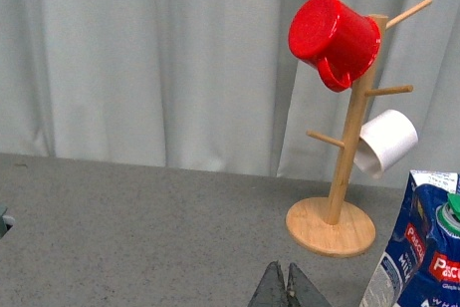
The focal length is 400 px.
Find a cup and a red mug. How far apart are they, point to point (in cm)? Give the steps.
Cup: pixel (387, 136), depth ≈ 49.8 cm
Red mug: pixel (331, 38), depth ≈ 37.4 cm
Difference across the image ≈ 12.2 cm
Depth difference = 49.8 − 37.4 = 12.4 cm
Total distance = √(difference across the image² + depth difference²) = √(12.2² + 12.4²) = 17.4 cm
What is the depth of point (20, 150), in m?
0.715
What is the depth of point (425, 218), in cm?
30.2
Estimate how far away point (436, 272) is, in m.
0.290
